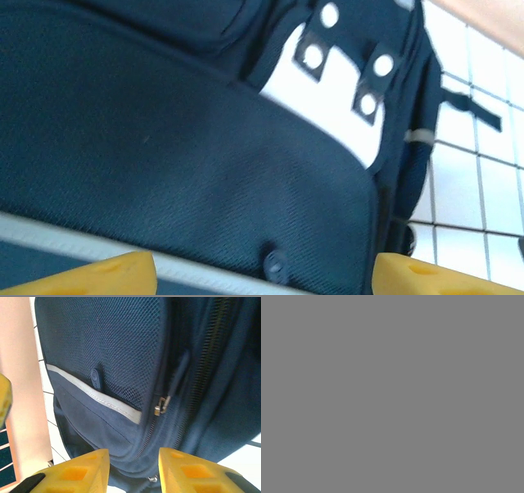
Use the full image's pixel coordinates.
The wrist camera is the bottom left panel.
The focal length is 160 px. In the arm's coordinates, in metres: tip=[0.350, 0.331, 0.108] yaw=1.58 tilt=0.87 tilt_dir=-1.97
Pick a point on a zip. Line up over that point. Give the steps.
Zip: at (202, 366)
Where the gripper would land: (167, 439)
Gap right in the image: about 0.021 m
Gap up in the image: about 0.051 m
Image right, in the arm's axes = (cos(yaw), sin(yaw)) = (cos(1.58), sin(1.58)) = (-0.009, 1.000)
Image up, in the arm's axes = (-sin(yaw), cos(yaw)) = (-1.000, -0.009)
Move = gap right * image right + gap up * image up = 0.021 * (-0.009, 1.000) + 0.051 * (-1.000, -0.009) = (-0.051, 0.021) m
Goal = tip + move = (0.350, 0.331) + (-0.051, 0.021) = (0.299, 0.352) m
Distance to move = sqrt((-0.051)^2 + 0.021^2) = 0.055 m
Lined up before moving (within 0.02 m)? 0.055 >= 0.02, so no
